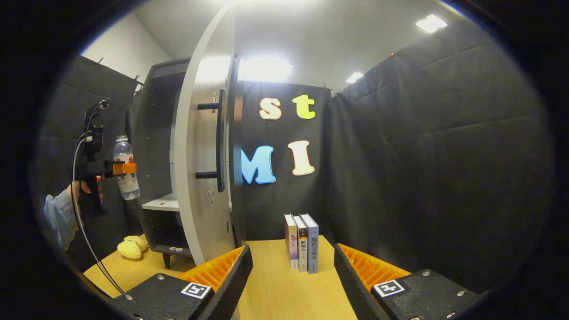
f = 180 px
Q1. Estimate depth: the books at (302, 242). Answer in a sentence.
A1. From the viewpoint of this photo, the books at (302, 242) is 21.2 inches away.

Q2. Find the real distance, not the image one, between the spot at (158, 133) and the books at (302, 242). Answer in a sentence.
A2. The spot at (158, 133) and the books at (302, 242) sit about 29.7 inches from each other.

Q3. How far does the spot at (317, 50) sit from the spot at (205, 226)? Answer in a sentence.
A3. The real-world distance between the spot at (205, 226) and the spot at (317, 50) is approximately 102.6 inches.

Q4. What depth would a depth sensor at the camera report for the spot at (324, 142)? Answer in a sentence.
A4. The distance between the lens and the spot at (324, 142) is 50.1 inches.

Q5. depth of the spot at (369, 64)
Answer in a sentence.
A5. The range from the camera to the spot at (369, 64) is 82.2 inches.

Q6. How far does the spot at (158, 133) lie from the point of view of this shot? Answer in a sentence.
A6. In camera coordinates, the spot at (158, 133) has a depth of 22.9 inches.

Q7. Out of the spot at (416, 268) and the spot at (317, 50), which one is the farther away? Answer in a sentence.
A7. Of the spot at (416, 268) and the spot at (317, 50), the more remote from the camera is the spot at (317, 50).

